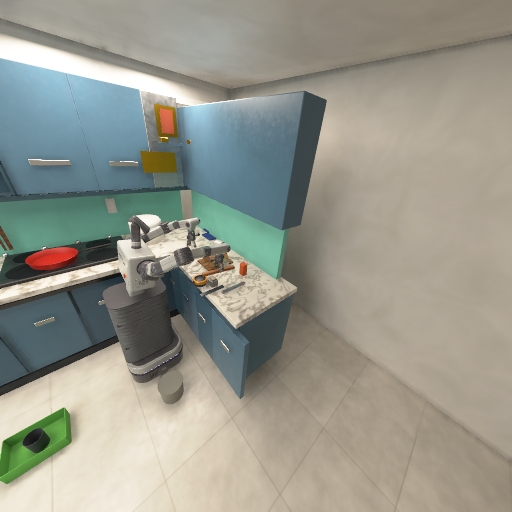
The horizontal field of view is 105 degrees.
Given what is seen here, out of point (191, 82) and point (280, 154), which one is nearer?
point (280, 154)

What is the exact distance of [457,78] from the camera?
4.122 feet

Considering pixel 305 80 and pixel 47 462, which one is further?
pixel 305 80

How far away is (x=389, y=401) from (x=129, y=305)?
2492mm

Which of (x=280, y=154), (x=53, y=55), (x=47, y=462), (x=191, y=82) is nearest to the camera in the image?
(x=280, y=154)

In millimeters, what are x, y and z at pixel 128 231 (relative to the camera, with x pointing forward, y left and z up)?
(2412, 1573, 302)

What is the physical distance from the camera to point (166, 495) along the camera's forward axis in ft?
4.17

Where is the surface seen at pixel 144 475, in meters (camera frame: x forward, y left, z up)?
(1.337, 0.762, -1.501)

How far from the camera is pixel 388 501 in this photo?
1332mm

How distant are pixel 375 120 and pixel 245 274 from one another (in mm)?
1722

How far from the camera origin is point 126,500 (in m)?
1.24

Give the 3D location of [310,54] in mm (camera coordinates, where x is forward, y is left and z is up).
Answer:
(1533, -427, 1580)

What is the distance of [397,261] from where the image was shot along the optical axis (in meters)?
1.78

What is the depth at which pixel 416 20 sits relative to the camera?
1.05 meters

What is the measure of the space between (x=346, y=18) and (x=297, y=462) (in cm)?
289.1

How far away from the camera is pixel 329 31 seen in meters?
1.22

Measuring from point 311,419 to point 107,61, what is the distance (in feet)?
12.56

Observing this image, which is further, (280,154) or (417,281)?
(417,281)

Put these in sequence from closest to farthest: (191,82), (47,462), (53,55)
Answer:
(47,462) < (53,55) < (191,82)

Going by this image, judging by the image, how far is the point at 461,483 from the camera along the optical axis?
1439 mm

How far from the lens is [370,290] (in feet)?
6.70

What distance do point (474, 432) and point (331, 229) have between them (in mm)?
2168

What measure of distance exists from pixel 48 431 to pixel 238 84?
390.7cm
